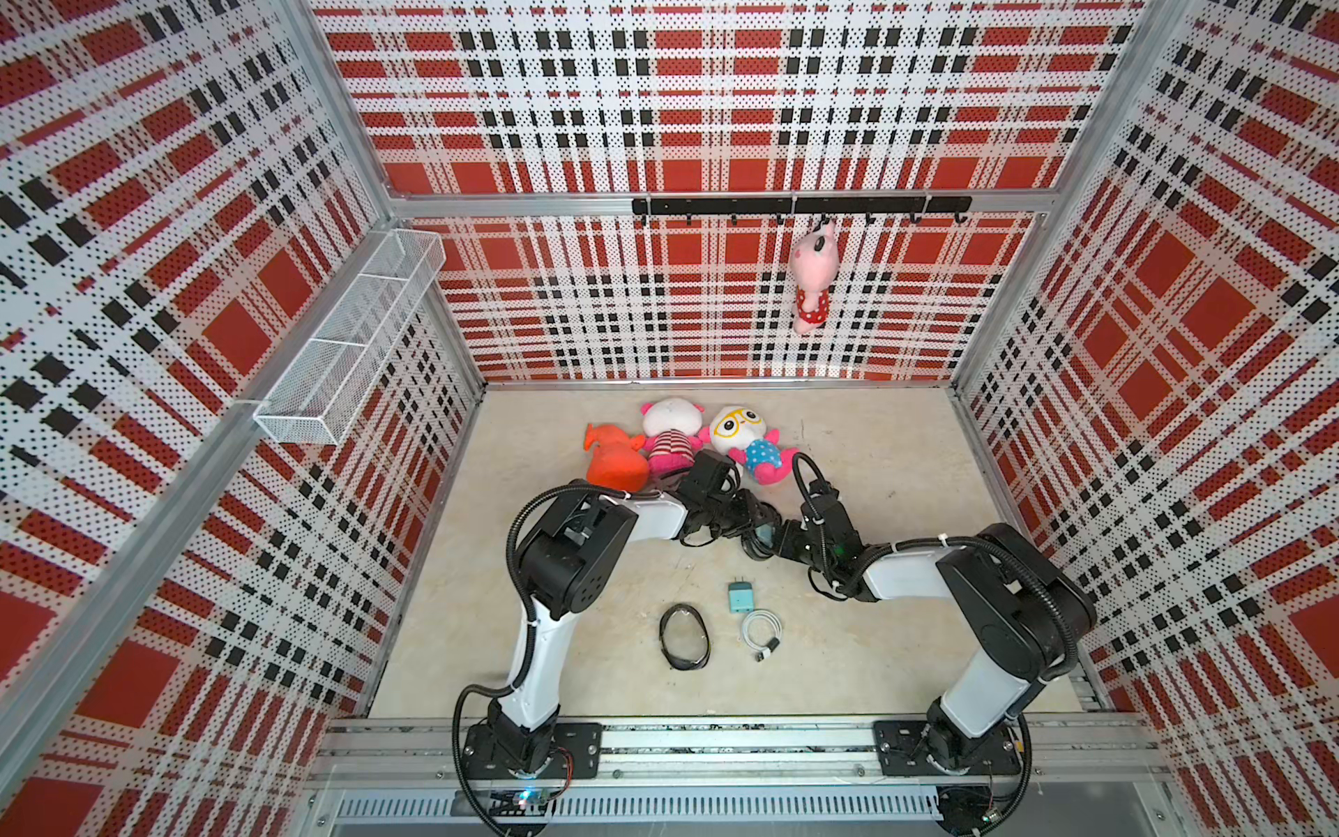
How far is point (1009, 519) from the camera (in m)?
1.032
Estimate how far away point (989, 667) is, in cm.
54.2
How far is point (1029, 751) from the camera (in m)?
0.709
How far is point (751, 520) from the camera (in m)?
0.876
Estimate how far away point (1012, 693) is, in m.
0.537
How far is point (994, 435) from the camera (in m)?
1.161
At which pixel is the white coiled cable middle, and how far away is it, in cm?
(763, 652), 82.8 cm
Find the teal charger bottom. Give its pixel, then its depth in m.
(741, 596), 0.882 m
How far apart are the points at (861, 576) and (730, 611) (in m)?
0.281
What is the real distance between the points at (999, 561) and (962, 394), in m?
0.832
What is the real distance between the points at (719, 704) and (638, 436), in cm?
53.2
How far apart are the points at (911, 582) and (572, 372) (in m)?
0.935
